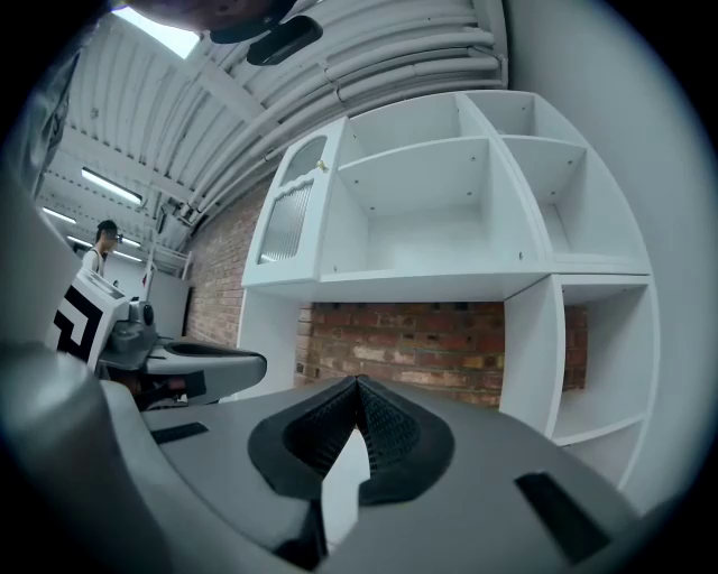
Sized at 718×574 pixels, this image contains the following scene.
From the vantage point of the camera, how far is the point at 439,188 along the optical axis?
0.429 meters

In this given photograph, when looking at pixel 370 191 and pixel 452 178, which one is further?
pixel 370 191

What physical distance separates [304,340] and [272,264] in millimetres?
429

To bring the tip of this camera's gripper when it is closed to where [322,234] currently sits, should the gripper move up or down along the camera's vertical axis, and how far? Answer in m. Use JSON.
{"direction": "up", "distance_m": 0.177}

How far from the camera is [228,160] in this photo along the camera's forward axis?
1156 mm

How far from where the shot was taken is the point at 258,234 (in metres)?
0.482

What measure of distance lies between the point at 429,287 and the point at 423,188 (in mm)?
331

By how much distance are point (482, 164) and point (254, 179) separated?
6.702ft

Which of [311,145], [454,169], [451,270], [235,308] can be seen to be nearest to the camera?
[451,270]

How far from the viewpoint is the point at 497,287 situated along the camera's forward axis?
10.56 inches

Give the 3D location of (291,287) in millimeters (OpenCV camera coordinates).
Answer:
(-170, -9, 423)

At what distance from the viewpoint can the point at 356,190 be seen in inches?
18.65

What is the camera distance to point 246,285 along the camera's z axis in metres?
0.452

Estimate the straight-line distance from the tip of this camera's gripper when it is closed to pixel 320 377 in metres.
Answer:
0.637

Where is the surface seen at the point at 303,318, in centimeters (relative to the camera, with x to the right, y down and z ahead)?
(-24.4, 12.8, 75.3)

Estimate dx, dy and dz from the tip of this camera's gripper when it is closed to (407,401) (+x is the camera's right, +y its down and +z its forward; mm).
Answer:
(32, 1, -34)

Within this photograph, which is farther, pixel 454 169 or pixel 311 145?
pixel 311 145

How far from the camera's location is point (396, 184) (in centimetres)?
44.0

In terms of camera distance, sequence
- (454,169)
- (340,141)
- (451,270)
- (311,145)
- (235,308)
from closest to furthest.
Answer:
1. (451,270)
2. (454,169)
3. (340,141)
4. (311,145)
5. (235,308)

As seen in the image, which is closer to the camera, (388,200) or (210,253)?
(388,200)

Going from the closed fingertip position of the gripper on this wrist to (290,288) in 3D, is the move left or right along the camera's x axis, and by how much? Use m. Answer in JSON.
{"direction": "left", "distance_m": 0.170}

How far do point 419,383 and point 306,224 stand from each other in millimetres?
563

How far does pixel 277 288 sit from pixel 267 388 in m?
0.370

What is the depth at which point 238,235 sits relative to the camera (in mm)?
1305

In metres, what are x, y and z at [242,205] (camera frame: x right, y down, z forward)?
(-1.188, -0.893, 1.471)

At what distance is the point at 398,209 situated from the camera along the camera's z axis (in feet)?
1.779

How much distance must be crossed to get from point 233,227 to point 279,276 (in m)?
1.608
